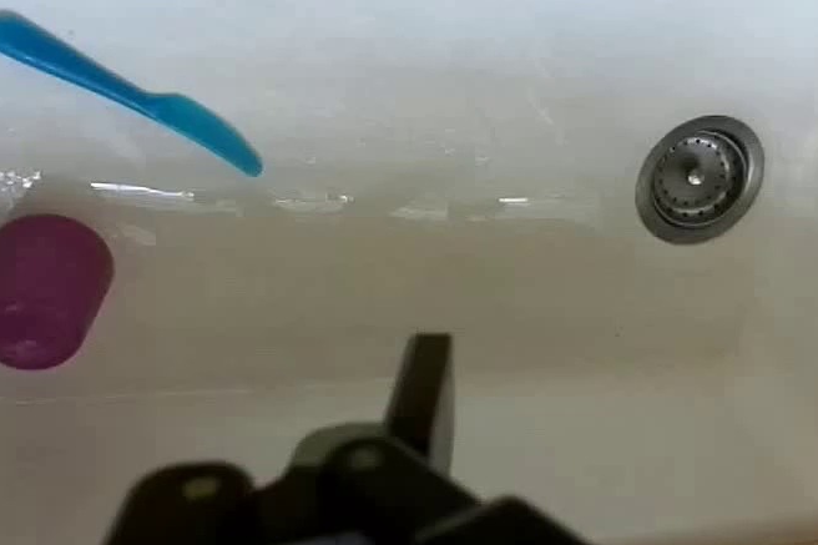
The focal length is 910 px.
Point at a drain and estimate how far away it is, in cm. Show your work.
Pixel: (700, 177)
Endpoints: (649, 230), (749, 129)
Apparent span = √((749 − 649)² + (230 − 129)²) = 142 px
Real span ≈ 11.2 cm
Distance from the camera = focal length × real span / apparent span = 910 × 11.2 / 142 = 71.8 cm
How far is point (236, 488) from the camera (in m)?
0.108
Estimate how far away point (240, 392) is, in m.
0.689
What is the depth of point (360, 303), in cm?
68.9
